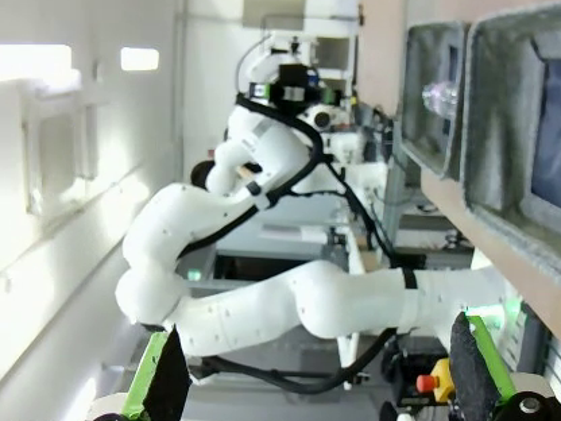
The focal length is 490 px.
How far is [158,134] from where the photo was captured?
469.4 centimetres

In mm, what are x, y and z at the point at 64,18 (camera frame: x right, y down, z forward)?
(-1335, -1175, 2679)

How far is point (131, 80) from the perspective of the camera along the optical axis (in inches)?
154.08

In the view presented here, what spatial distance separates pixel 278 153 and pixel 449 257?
1.356 metres

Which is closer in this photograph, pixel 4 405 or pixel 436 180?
pixel 436 180

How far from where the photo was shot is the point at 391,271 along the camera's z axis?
0.892 meters

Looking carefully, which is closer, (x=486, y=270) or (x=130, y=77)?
(x=486, y=270)

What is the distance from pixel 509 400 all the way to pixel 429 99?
2.401 feet

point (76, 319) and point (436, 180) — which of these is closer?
point (436, 180)

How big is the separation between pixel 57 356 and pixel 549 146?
301.4 cm

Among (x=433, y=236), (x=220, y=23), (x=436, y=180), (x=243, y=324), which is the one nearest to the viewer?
(x=243, y=324)

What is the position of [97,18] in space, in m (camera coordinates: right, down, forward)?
(-1.293, -1.349, 3.141)

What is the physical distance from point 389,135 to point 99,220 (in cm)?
232.7

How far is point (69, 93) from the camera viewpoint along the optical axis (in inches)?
111.00

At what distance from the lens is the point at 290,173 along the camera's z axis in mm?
964

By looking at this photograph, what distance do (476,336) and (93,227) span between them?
3437 mm

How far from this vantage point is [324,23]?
5137 millimetres

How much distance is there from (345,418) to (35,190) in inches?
108.95

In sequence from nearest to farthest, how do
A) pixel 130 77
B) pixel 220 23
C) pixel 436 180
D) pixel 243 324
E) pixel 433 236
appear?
pixel 243 324 → pixel 436 180 → pixel 433 236 → pixel 130 77 → pixel 220 23

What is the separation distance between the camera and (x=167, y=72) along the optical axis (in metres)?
4.877

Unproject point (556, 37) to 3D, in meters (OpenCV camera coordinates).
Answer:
(0.290, -0.182, 0.440)

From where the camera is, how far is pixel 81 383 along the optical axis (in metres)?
3.100

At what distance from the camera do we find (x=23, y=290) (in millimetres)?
2377
